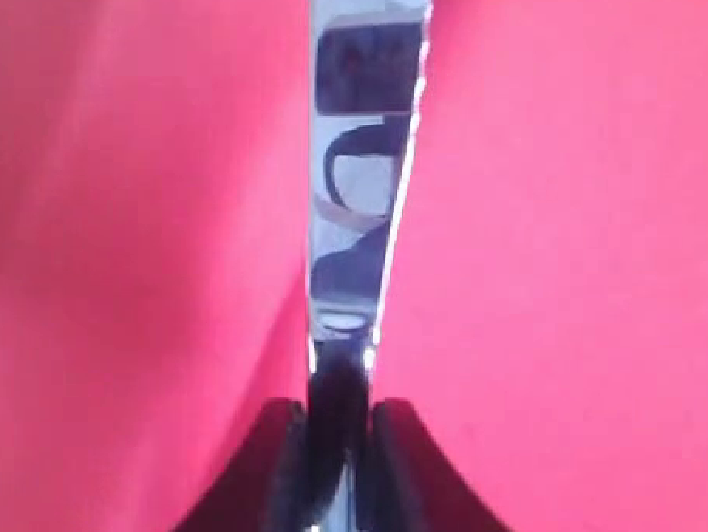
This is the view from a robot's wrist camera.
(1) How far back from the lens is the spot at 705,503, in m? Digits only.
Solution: 0.160
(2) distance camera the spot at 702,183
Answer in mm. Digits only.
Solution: 148
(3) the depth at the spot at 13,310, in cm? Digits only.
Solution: 16.1
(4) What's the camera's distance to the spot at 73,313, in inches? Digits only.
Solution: 6.3
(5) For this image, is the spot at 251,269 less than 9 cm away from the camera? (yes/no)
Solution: no
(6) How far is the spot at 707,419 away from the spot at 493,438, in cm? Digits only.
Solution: 4.2
